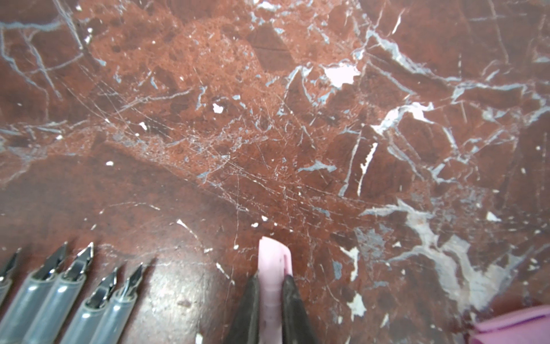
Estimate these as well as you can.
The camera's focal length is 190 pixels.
The depth of the spot at pixel (273, 22) is 122 mm.
The estimated depth of the spot at pixel (112, 244) from the camera is 100 mm.
Measured from the camera, the spot at pixel (423, 221) is 111 mm away.
From the look of it, the spot at pixel (233, 216) is 106 mm from the camera.
The distance from the spot at pixel (233, 216) to the spot at pixel (273, 22) is 114 mm.
From the lens, the spot at pixel (387, 236) is about 109 mm away.
From the look of it, the spot at pixel (292, 145) is 113 mm from the camera.
